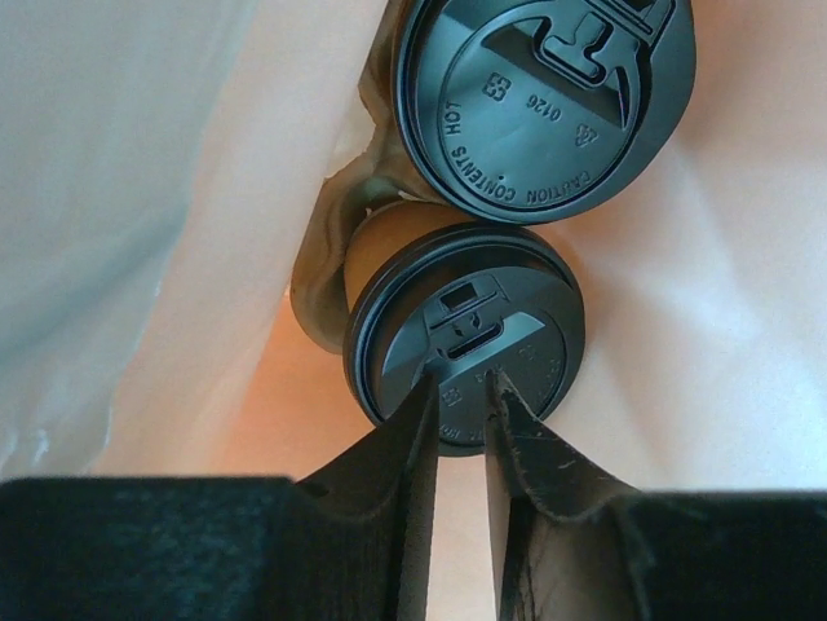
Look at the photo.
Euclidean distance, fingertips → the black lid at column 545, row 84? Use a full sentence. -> The Euclidean distance from the gripper fingertips to the black lid at column 545, row 84 is 3.4 in.
